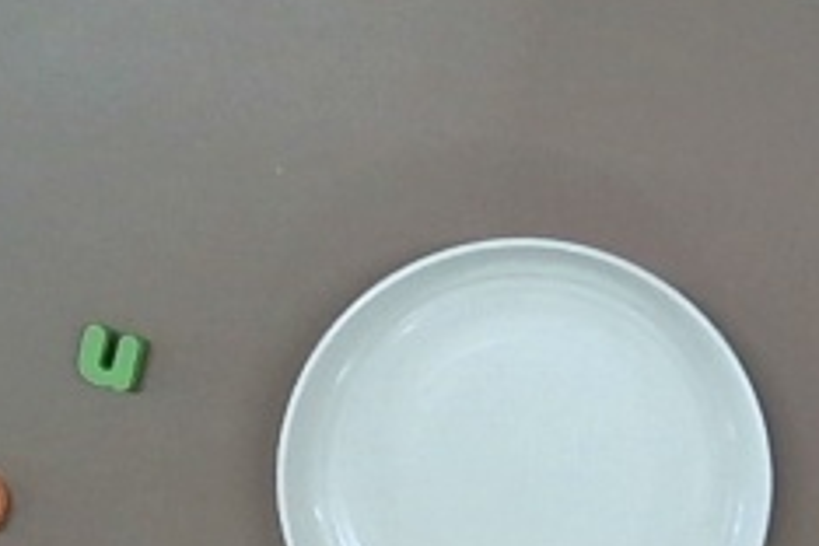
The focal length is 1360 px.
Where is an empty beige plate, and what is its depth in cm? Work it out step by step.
Position in the image: (526, 484)
Edge pixels: (274, 481), (771, 481)
Span in the image = 771 - 274 = 497 px
Physical span ~ 20.1 cm
Depth = focal length * physical span / span in the image = 1360 * 20.1 / 497 = 55.0 cm
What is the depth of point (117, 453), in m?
0.570
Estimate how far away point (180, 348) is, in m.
0.563
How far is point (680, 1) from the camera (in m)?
0.537
